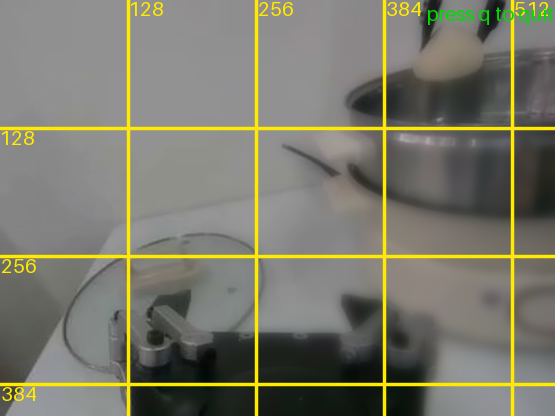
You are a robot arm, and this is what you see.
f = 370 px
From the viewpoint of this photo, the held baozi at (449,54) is 41 centimeters away.
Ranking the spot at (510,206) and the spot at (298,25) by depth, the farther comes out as the spot at (298,25).
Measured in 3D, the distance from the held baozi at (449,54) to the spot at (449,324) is 28 centimeters.
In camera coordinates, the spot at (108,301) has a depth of 50 centimeters.
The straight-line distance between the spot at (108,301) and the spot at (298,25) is 51 centimeters.
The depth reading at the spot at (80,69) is 59 centimeters.
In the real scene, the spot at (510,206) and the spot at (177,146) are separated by 53 centimeters, point to point.
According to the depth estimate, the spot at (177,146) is 67 centimeters from the camera.
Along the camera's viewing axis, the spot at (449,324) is 37 centimeters out.
